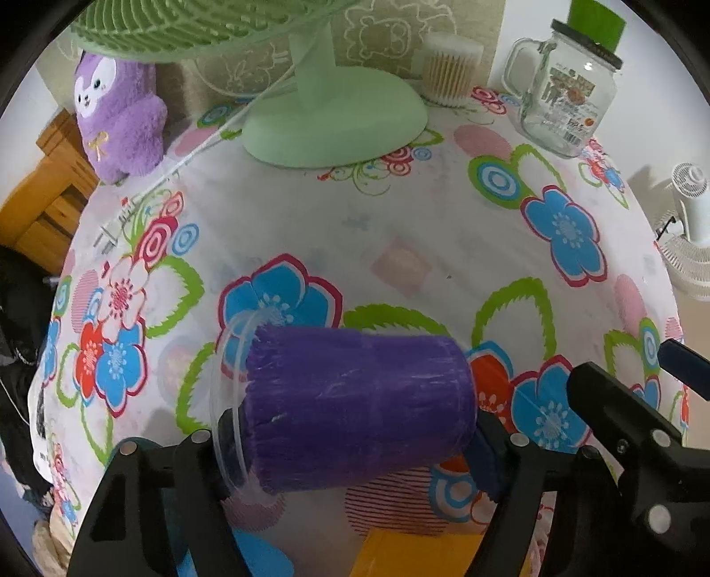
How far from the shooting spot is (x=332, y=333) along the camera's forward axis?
0.285 feet

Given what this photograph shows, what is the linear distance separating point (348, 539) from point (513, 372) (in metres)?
0.130

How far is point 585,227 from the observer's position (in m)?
0.160

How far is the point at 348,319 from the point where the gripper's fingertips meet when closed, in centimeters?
3.4

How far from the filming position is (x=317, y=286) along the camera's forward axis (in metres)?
0.154

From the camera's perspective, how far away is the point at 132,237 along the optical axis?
0.181 meters

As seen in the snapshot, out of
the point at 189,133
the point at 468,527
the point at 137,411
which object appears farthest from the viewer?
the point at 189,133

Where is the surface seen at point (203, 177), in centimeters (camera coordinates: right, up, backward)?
(-13.7, 11.8, -19.4)

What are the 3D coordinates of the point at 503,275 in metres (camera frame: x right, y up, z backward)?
(0.090, 0.021, -0.150)

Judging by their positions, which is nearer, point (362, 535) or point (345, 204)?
point (362, 535)

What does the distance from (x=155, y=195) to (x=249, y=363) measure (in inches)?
9.61

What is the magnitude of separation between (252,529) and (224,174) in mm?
261

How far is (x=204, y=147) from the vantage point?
8.22 inches

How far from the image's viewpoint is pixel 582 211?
0.543 ft

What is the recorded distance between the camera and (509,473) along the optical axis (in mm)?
63

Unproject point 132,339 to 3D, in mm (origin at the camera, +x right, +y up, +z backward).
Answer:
(-166, -23, -150)

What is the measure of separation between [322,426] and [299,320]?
3.36 inches

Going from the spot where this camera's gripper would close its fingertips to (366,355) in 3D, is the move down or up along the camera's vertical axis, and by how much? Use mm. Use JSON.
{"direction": "up", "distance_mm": 21}

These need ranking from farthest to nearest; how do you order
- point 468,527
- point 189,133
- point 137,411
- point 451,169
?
1. point 189,133
2. point 451,169
3. point 137,411
4. point 468,527

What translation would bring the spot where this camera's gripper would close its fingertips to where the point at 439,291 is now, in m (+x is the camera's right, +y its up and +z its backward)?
(0.046, 0.045, -0.019)

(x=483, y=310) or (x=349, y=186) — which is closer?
(x=483, y=310)

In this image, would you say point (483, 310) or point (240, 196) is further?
point (240, 196)

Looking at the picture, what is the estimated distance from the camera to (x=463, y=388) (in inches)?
3.24

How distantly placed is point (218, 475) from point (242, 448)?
0.016m

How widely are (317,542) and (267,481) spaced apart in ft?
0.274

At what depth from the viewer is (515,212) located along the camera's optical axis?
0.165 metres

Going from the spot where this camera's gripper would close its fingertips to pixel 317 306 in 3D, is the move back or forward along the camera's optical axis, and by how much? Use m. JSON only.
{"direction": "forward", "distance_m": 0.020}
